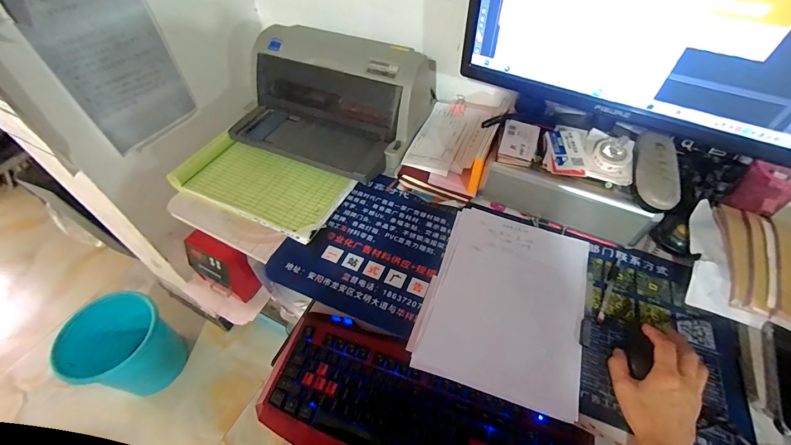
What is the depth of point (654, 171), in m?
0.503
